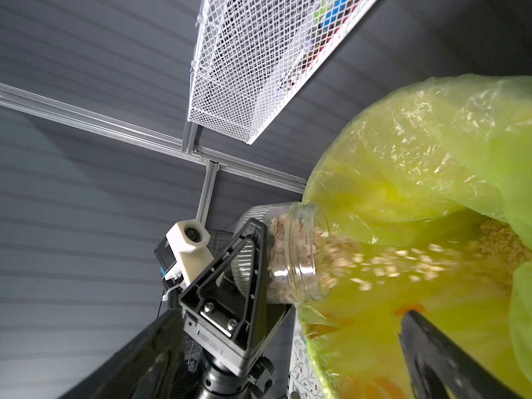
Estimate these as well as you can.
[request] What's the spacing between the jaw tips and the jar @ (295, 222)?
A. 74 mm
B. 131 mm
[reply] A
